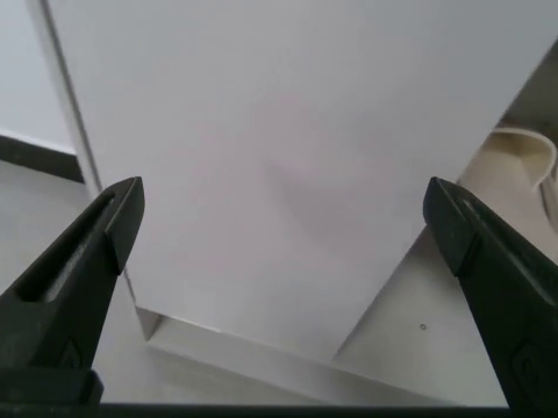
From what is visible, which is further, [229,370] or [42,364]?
[229,370]

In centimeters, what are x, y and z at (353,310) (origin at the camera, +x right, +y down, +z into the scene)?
(8.3, 11.4, 42.6)

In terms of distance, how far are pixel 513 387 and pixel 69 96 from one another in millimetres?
312

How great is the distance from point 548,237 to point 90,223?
0.422 m

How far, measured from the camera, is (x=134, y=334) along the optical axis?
2.081 feet

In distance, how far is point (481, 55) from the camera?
8.17 inches

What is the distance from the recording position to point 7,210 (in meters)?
0.727

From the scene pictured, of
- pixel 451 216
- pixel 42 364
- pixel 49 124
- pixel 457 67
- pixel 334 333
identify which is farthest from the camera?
pixel 49 124

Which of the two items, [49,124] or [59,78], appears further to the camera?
[49,124]

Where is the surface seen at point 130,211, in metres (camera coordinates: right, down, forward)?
(-0.047, 0.001, 0.116)

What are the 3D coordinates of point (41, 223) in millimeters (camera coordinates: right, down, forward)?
(-476, 29, 724)

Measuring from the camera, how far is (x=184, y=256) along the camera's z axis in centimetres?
41.6

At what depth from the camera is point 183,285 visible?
18.29 inches

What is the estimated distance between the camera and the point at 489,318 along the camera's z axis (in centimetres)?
9.6

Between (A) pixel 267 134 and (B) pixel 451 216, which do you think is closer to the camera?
(B) pixel 451 216

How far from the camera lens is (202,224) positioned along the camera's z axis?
0.368 m

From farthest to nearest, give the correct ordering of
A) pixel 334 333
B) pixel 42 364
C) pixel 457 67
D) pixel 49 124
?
pixel 49 124
pixel 334 333
pixel 457 67
pixel 42 364

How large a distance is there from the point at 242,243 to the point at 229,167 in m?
0.099

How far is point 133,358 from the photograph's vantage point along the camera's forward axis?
0.613 m

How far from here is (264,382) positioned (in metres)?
0.626

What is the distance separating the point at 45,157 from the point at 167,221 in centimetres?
54.5

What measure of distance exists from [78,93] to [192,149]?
0.313 ft

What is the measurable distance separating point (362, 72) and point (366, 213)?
0.122 m
